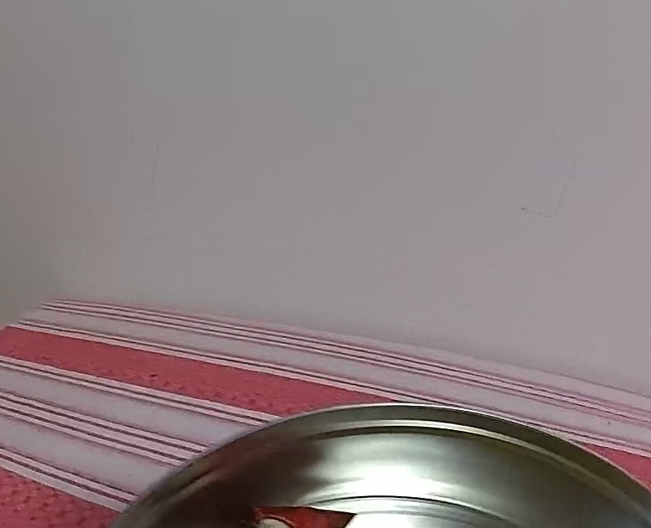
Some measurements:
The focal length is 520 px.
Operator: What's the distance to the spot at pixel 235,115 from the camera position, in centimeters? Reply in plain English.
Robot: I'd estimate 43.2 cm.
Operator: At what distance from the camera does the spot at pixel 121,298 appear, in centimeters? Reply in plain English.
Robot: Maybe 51.0 cm.
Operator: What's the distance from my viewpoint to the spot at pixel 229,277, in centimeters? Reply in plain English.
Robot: It's roughly 48.2 cm from the lens.
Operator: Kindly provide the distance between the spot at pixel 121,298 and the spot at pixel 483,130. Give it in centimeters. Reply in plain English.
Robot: Approximately 38.2 cm.
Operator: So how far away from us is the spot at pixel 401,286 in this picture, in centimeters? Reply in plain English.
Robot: Its depth is about 45.6 cm.
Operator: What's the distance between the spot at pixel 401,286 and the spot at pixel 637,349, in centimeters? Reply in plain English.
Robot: approx 23.7 cm
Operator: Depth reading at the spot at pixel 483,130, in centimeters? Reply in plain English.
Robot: Maybe 39.9 cm.
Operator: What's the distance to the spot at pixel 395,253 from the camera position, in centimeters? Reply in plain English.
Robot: Estimated at 44.8 cm.
